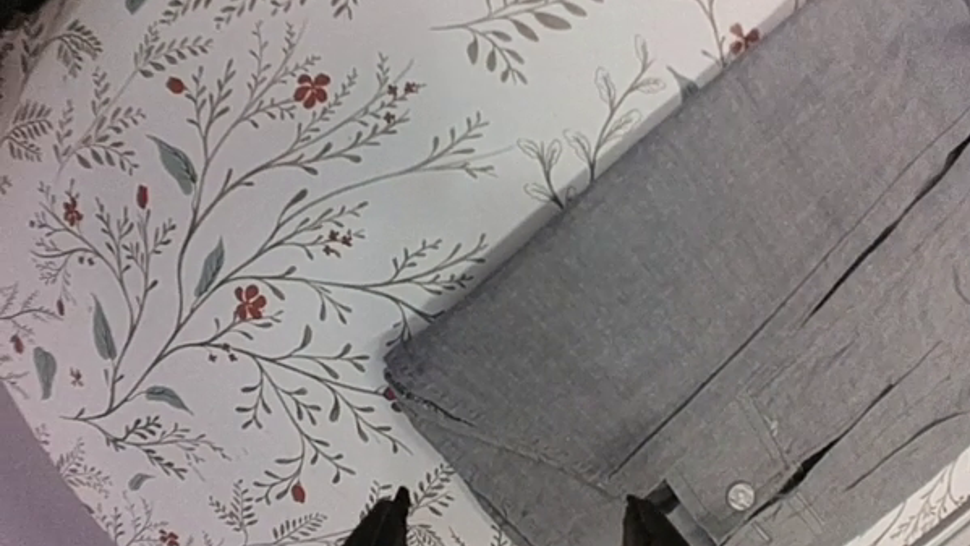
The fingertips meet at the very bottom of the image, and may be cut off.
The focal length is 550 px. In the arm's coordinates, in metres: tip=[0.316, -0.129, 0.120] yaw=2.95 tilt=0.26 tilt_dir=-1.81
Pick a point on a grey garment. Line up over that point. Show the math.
Grey garment: pixel (771, 324)
Going straight down, the gripper lands at: (512, 328)
Offset right in the picture: about 0.104 m
Offset up in the picture: about -0.001 m
Picture right, in the arm's axes = (cos(yaw), sin(yaw)) = (cos(2.95), sin(2.95)) = (-0.982, 0.190)
Picture up, in the arm's axes = (-sin(yaw), cos(yaw)) = (-0.190, -0.982)
Move = offset right * picture right + offset up * picture up = 0.104 * (-0.982, 0.190) + (-0.001) * (-0.190, -0.982) = (-0.102, 0.021) m
New position = tip + move = (0.316, -0.129) + (-0.102, 0.021) = (0.214, -0.108) m
Distance to move = sqrt((-0.102)^2 + 0.021^2) = 0.104 m
Lined up already (within 0.02 m)? 0.104 >= 0.02, so no
